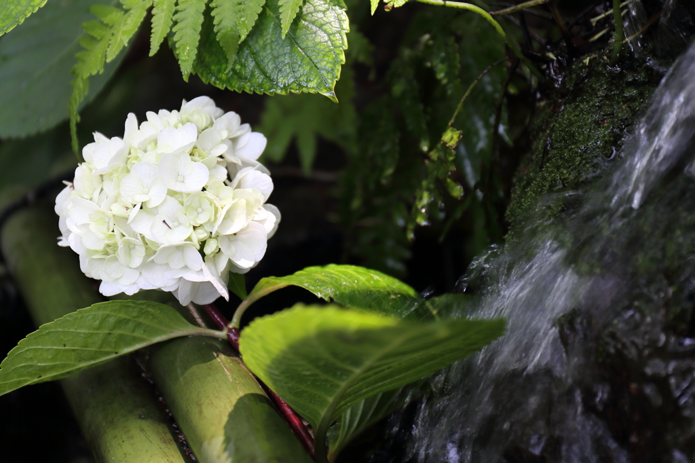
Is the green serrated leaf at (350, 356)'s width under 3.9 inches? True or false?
true

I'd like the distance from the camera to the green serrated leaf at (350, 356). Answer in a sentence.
The camera sees the green serrated leaf at (350, 356) at a depth of 11.2 inches.

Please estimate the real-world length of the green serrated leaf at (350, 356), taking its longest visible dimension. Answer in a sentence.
Judging from the image, the green serrated leaf at (350, 356) is about 5.0 inches long.

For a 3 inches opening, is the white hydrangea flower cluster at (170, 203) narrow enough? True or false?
false

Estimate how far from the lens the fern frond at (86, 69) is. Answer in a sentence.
As far as I can tell, the fern frond at (86, 69) is 15.9 inches from the camera.

